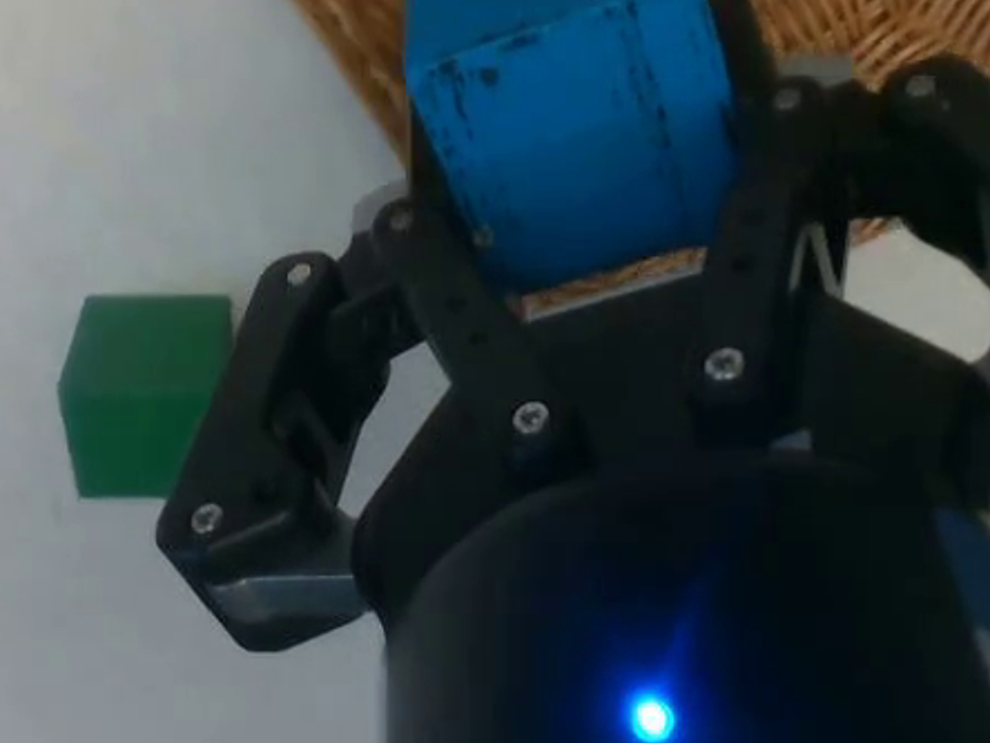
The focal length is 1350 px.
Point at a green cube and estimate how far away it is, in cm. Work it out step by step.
Location: (148, 355)
Edge pixels: (144, 297), (144, 496)
Apparent size = 496 - 297 = 199 px
Physical size: about 6.7 cm
Depth = focal length * physical size / apparent size = 1350 * 6.7 / 199 = 45.5 cm
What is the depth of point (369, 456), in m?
0.52
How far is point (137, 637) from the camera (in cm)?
57.1
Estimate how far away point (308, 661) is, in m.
0.58
